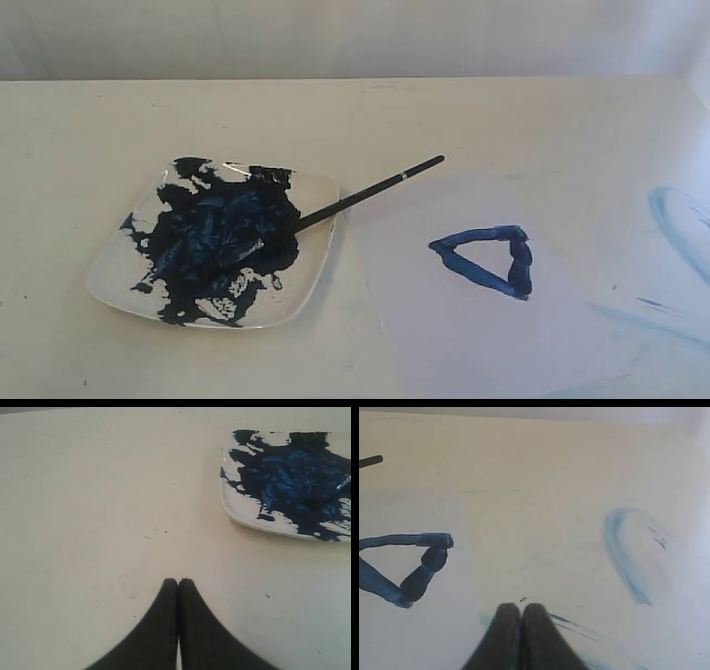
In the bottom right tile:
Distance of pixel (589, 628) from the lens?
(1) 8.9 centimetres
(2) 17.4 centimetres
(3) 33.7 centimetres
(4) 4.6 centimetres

3

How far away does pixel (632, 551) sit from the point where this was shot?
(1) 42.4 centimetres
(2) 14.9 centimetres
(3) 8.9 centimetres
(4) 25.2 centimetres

1

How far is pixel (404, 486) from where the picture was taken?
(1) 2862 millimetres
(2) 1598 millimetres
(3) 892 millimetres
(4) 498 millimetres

4

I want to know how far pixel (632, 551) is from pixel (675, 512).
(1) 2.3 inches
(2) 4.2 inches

2

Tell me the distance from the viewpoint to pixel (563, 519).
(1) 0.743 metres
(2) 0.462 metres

2

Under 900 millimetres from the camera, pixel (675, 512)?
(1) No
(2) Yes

2

